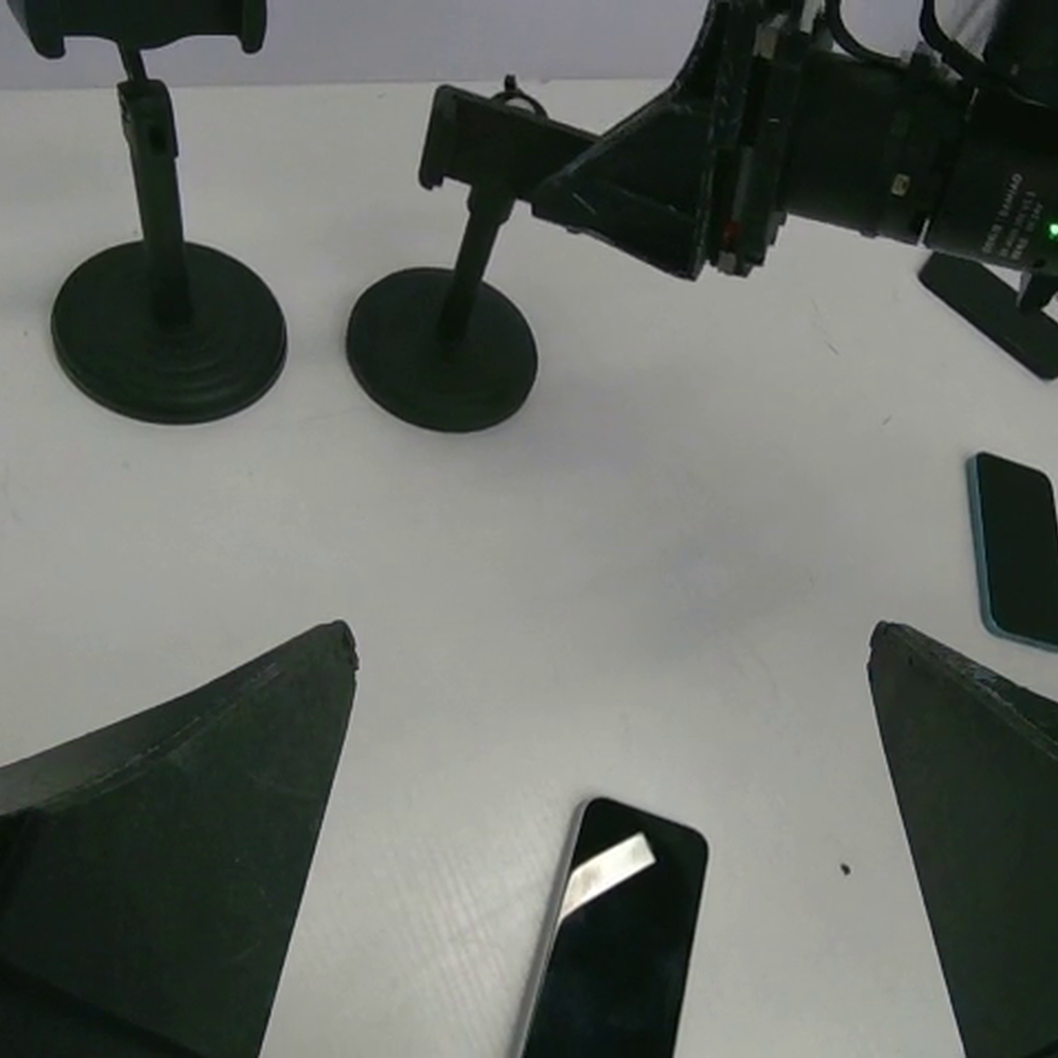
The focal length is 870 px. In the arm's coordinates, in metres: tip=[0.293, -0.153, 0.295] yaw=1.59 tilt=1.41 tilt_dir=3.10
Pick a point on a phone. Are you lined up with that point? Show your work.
Phone: pixel (618, 946)
Where the gripper would land if it went straight down: (390, 873)
Offset right in the picture: about 0.107 m
Offset up in the picture: about -0.027 m
Picture right, in the arm's axes = (cos(yaw), sin(yaw)) = (cos(1.59), sin(1.59)) = (-0.019, 1.000)
Picture up, in the arm's axes = (-sin(yaw), cos(yaw)) = (-1.000, -0.019)
Move = offset right * picture right + offset up * picture up = 0.107 * (-0.019, 1.000) + (-0.027) * (-1.000, -0.019) = (0.025, 0.108) m
New position = tip + move = (0.293, -0.153) + (0.025, 0.108) = (0.318, -0.045) m
Length of the move = sqrt(0.025^2 + 0.108^2) = 0.111 m
Lined up (within 0.02 m)? 0.111 >= 0.02, so no
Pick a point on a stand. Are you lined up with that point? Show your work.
Stand: pixel (441, 351)
Where the gripper would land if it went straight down: (390, 873)
Offset right in the picture: about -0.009 m (measured in the arm's xy plane; from this camera angle, the point appears right of the landing spot)
Offset up in the picture: about 0.280 m
Picture right, in the arm's axes = (cos(yaw), sin(yaw)) = (cos(1.59), sin(1.59)) = (-0.019, 1.000)
Picture up, in the arm's axes = (-sin(yaw), cos(yaw)) = (-1.000, -0.019)
Move = offset right * picture right + offset up * picture up = -0.009 * (-0.019, 1.000) + 0.280 * (-1.000, -0.019) = (-0.280, -0.014) m
New position = tip + move = (0.293, -0.153) + (-0.280, -0.014) = (0.013, -0.167) m
Length of the move = sqrt((-0.280)^2 + (-0.014)^2) = 0.280 m
Lined up (within 0.02 m)? 0.280 >= 0.02, so no
